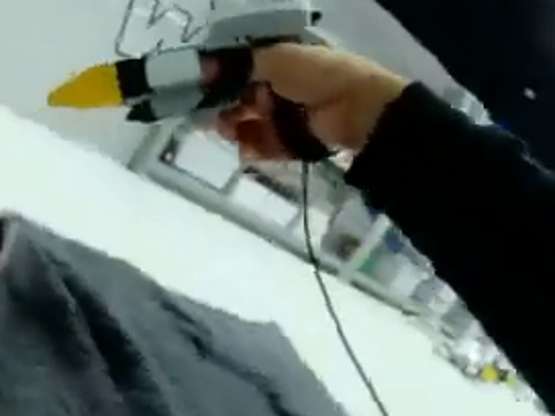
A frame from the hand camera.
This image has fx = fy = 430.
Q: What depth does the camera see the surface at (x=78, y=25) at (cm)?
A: about 236.0cm
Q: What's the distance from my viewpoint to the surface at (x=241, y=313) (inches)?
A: about 21.3in
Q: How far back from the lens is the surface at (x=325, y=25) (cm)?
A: about 303.5cm
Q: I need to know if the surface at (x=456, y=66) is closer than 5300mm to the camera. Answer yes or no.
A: yes
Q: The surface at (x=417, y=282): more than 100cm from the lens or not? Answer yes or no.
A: yes
